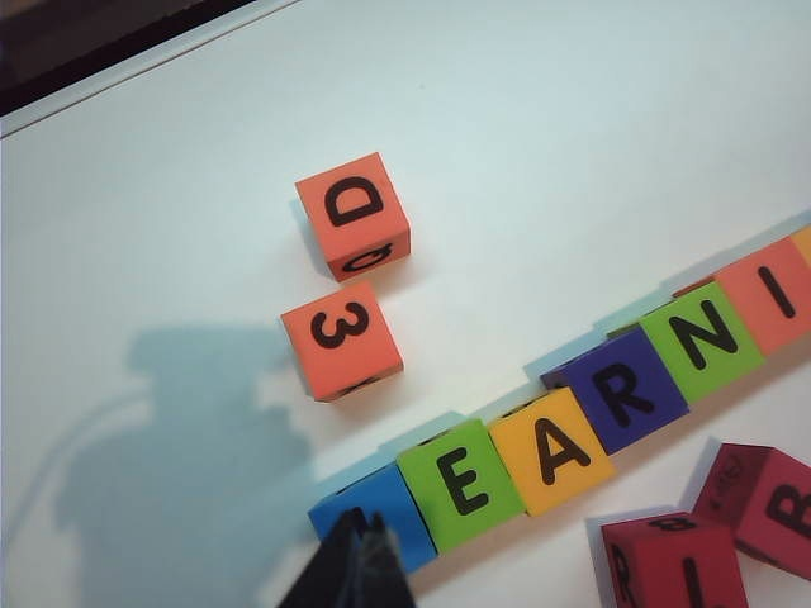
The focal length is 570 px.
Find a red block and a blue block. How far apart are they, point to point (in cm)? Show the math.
Red block: at (674, 560), depth ≈ 28.5 cm
Blue block: at (626, 392), depth ≈ 30.0 cm
Difference across the image ≈ 8.3 cm
Depth difference = 30.0 - 28.5 = 1.5 cm
Distance = √(difference across the image² + depth difference²) = √(8.3² + 1.5²) = 8.4 cm
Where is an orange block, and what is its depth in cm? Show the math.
Position in the image: (338, 335)
Edges: (324, 298), (360, 385)
Span in the image = √((360 - 324)² + (385 - 298)²) = 94 px
Real span ≈ 5.1 cm
Depth = focal length × real span / span in the image = 570 × 5.1 / 94 = 30.9 cm
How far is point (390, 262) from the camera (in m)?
0.366
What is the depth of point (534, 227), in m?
0.371
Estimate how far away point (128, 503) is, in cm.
33.8
